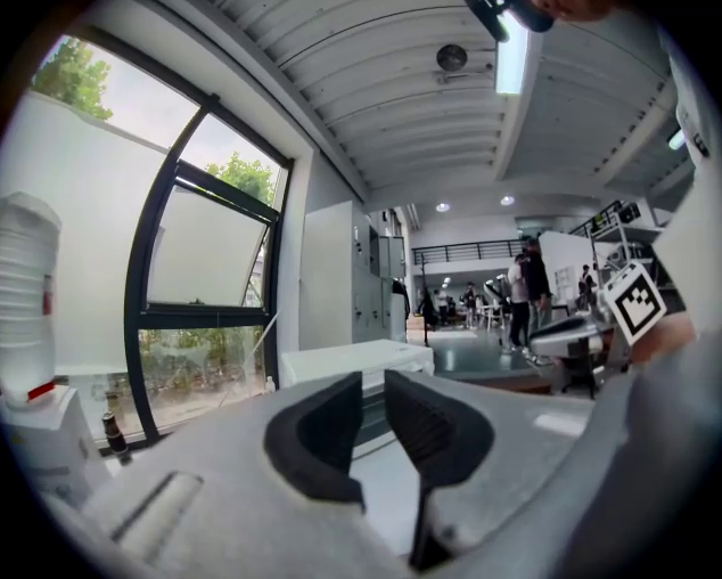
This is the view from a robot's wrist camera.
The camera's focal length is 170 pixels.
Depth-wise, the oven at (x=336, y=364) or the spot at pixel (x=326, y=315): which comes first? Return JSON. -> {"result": "oven at (x=336, y=364)"}
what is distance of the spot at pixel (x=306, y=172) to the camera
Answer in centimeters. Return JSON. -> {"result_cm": 129.1}
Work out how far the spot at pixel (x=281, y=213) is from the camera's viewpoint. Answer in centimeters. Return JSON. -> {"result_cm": 131.5}
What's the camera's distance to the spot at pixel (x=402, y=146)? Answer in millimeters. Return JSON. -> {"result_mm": 1522}
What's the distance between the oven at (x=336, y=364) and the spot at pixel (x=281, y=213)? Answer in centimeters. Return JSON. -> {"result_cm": 136.4}
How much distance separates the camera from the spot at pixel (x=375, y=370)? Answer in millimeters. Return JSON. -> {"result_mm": 393}
